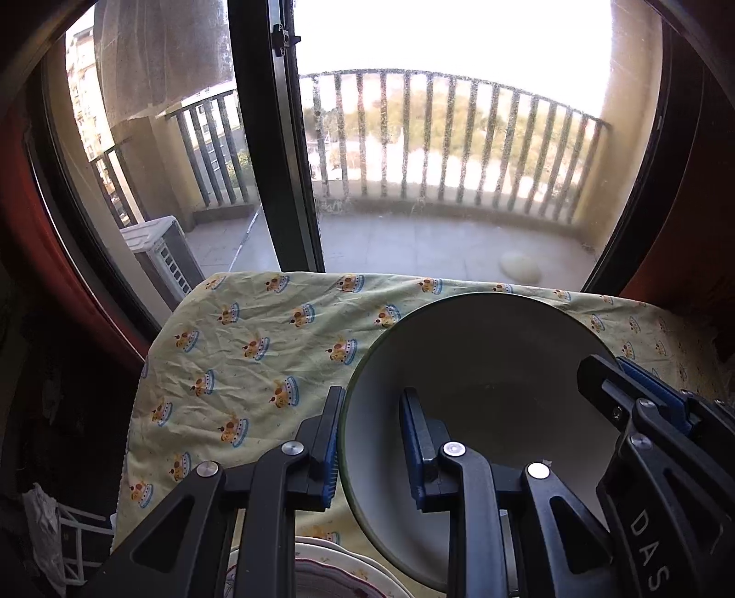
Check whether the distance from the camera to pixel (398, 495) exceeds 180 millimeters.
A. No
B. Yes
A
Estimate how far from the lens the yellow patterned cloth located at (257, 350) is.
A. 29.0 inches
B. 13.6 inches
B
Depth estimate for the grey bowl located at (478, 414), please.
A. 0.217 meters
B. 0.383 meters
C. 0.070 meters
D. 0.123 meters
D
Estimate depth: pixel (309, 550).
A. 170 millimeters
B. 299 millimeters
A
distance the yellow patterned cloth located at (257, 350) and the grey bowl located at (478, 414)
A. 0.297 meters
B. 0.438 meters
A
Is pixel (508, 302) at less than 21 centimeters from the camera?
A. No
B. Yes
B
